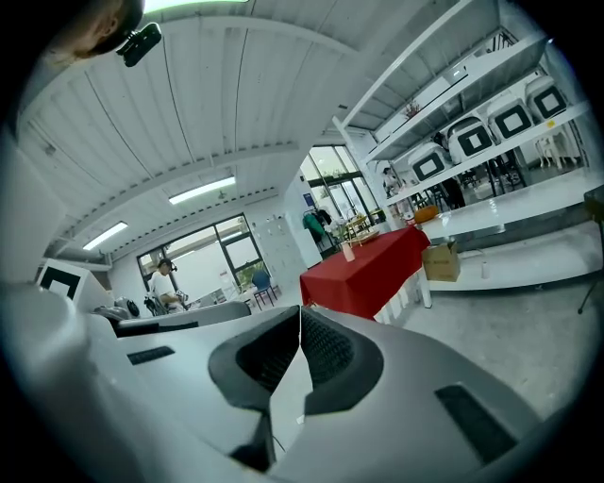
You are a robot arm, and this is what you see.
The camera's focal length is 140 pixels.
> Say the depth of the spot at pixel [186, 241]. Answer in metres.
About 3.34 m
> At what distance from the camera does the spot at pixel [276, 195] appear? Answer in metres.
About 4.32 m
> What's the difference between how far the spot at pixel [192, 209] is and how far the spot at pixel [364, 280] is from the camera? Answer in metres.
About 2.42 m
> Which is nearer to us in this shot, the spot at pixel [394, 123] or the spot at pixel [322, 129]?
The spot at pixel [322, 129]
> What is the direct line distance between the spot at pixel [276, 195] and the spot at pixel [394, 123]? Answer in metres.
About 5.45 m
